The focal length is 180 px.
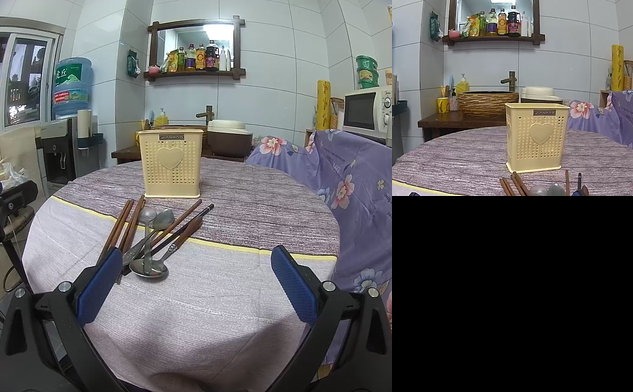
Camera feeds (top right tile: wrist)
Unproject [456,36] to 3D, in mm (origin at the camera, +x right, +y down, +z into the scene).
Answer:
(-403, -483, 1300)

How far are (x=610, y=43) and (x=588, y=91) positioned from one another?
0.502 meters

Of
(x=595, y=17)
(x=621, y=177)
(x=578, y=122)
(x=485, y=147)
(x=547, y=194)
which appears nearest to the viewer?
(x=547, y=194)

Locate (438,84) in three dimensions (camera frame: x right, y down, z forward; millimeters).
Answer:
(-548, -117, 1296)

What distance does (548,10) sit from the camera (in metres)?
1.384

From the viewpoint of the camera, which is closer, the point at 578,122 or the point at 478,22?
the point at 578,122

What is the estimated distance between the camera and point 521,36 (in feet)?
4.327

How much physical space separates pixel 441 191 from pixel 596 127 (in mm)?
860

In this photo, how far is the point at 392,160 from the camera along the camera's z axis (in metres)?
0.891

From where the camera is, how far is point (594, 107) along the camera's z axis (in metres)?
0.976

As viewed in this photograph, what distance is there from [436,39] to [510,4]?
26.12 inches

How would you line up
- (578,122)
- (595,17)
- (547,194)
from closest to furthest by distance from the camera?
(547,194) → (578,122) → (595,17)

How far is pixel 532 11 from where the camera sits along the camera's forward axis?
1.377m

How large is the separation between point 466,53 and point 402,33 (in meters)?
0.541

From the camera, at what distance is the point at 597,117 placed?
0.948m

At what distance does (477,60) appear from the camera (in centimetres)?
140.8

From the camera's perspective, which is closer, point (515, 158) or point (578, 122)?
point (515, 158)

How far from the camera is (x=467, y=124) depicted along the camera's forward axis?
966 mm

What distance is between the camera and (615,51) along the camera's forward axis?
1.206 metres

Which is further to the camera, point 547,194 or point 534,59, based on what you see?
point 534,59

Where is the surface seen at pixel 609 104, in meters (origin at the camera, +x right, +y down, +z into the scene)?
(0.695, 0.010, 1.189)

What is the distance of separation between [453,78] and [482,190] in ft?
3.948

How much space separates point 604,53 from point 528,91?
915 millimetres
